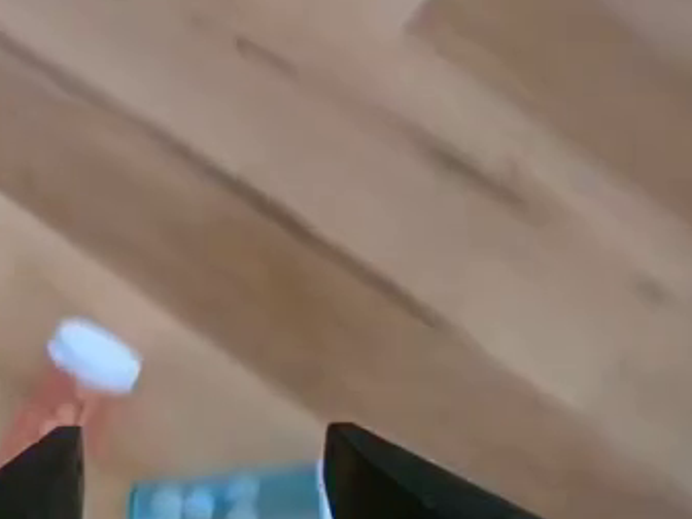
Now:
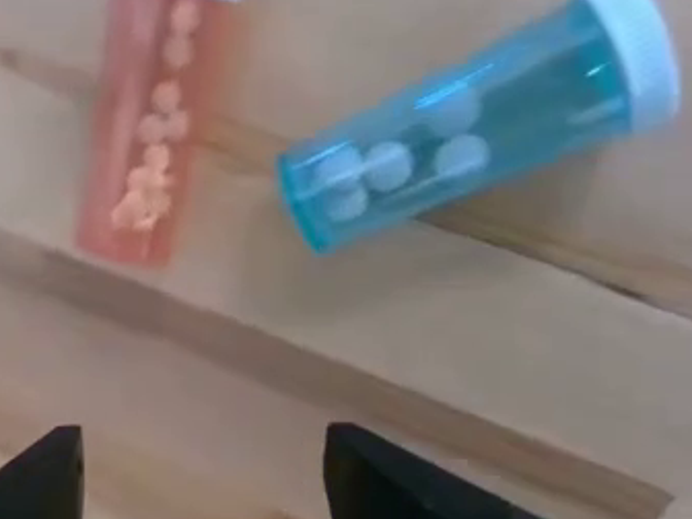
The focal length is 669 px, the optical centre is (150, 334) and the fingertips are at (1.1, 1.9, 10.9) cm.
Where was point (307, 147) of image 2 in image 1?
[153, 485]
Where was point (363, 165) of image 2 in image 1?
[184, 504]
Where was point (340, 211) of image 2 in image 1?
out of view
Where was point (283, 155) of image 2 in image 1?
[136, 482]
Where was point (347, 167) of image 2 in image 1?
[174, 502]
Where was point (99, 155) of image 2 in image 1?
[12, 432]
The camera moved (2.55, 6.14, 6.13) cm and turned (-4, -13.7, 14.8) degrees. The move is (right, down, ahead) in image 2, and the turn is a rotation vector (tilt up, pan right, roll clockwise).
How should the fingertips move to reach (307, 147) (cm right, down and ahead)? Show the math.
Match in image 1: (153, 485)
Lens distortion: small
Corrected for the turn = (153, 485) rotated by (4, 13.7, -14.8) degrees = (347, 415)
Disparity in y = 415 − 147 = 268 px
Pixels from centre = 415 − 334 = 81 px
Depth = (focal length × move down − pixels from centre × move ahead) ÷ disparity = (669 × 6.14 − 81 × 6.13) ÷ 268 = (4107.66 − 496.53) ÷ 268 = 3611.13 ÷ 268 = 13.5 cm
Right of the camera = (x − centre x) × depth ÷ focal length = (307 − 150) × 13.5 ÷ 669 = 3.2 cm
Down from the camera = (y − centre y) × depth ÷ focal length = (147 − 334) × 13.5 ÷ 669 = -3.8 cm
Offset = (right, down, depth) − fingertips = (3.2, -3.8, 13.5) − (1.1, 1.9, 10.9) = (2.1, -5.7, 2.6) cm
Between the fingers? no
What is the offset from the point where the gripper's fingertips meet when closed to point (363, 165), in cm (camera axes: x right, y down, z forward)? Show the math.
Match in image 1: (184, 504)
Lens distortion: small
Corrected for the turn = (184, 504) rotated by (4, 13.7, -14.8) degrees = (385, 427)
Disparity in y = 427 − 165 = 262 px
Pixels from centre = 427 − 334 = 93 px
Depth = (focal length × move down − pixels from centre × move ahead) ÷ disparity = (669 × 6.14 − 93 × 6.13) ÷ 262 = (4107.66 − 570.09) ÷ 262 = 3537.57 ÷ 262 = 13.5 cm
Right of the camera = (x − centre x) × depth ÷ focal length = (363 − 150) × 13.5 ÷ 669 = 4.3 cm
Down from the camera = (y − centre y) × depth ÷ focal length = (165 − 334) × 13.5 ÷ 669 = -3.4 cm
Offset = (right, down, depth) − fingertips = (4.3, -3.4, 13.5) − (1.1, 1.9, 10.9) = (3.2, -5.3, 2.6) cm
Between the fingers? no
